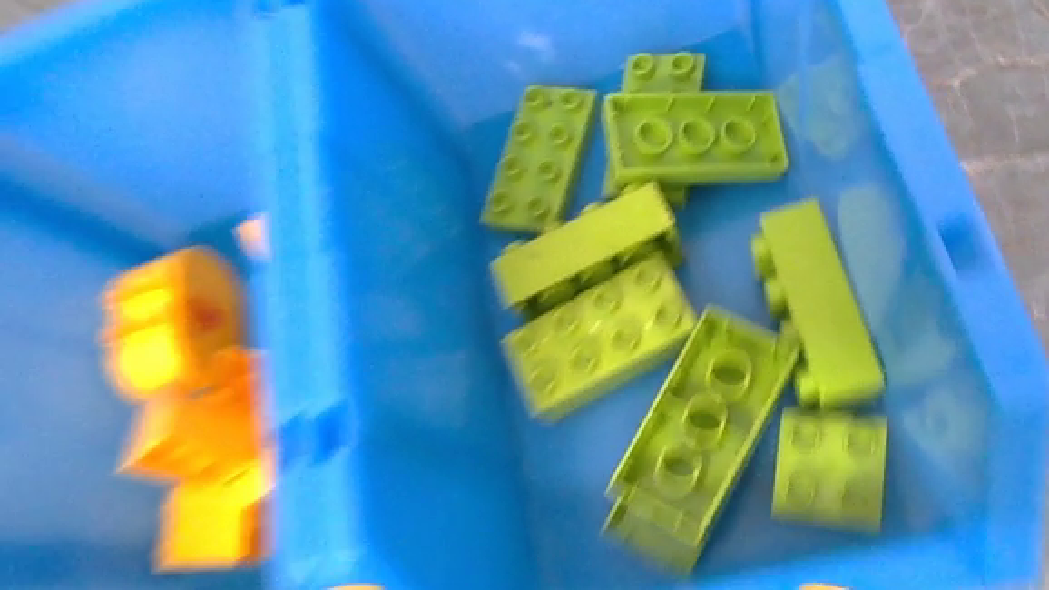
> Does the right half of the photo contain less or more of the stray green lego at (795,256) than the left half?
More.
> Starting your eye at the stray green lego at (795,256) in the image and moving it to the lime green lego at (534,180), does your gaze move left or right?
Left.
